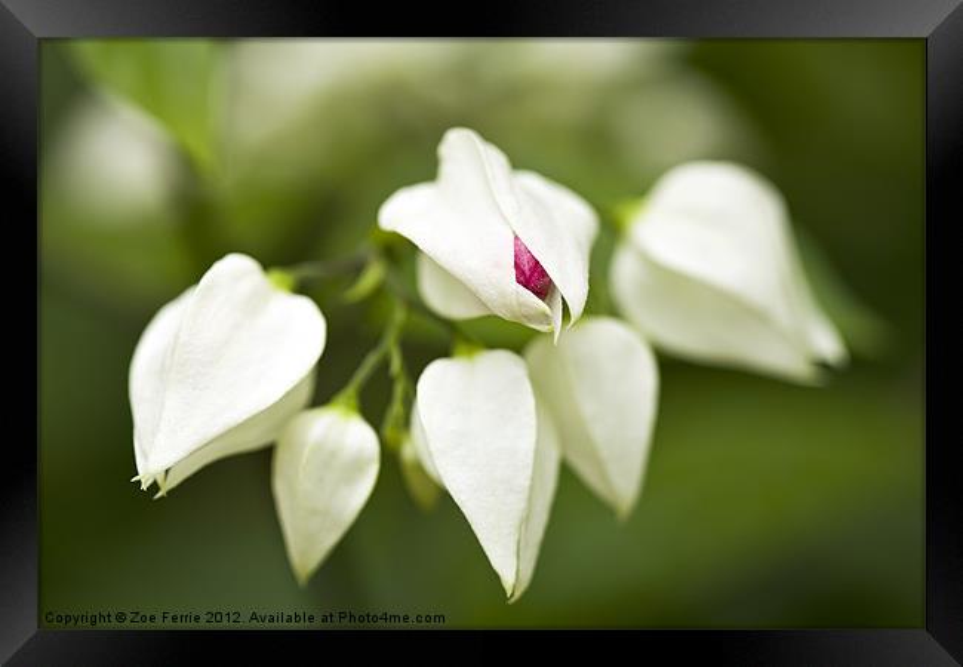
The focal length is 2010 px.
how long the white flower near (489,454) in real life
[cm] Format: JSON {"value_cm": 2.0}
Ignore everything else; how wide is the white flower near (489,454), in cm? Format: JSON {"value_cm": 1.1}
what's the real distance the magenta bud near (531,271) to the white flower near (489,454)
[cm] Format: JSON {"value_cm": 1.7}
